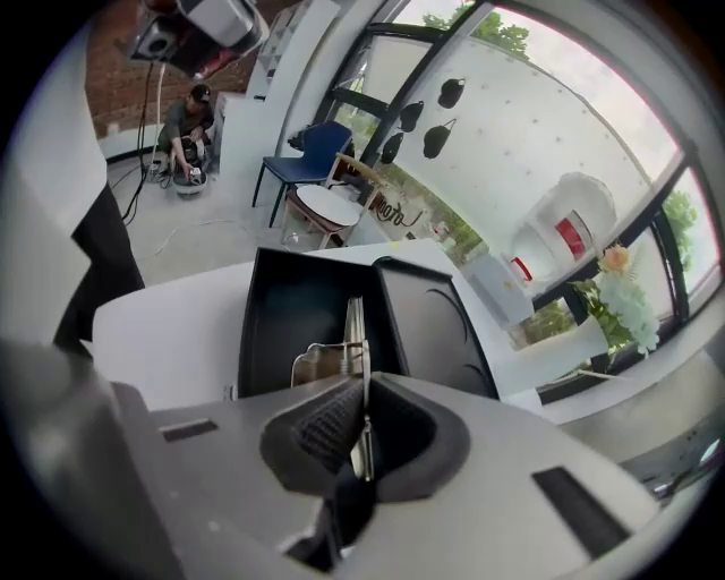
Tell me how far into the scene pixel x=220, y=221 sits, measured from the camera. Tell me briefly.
Roughly 988 mm.
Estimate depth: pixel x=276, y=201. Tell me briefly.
Roughly 1051 mm from the viewpoint.
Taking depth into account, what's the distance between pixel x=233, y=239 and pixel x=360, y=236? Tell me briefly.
approx 921 mm
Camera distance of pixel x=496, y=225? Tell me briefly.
Maybe 947 mm.
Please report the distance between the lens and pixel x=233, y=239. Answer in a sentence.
The camera is 979 mm from pixel x=233, y=239.
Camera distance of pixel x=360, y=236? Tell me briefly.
Close to 1272 mm.
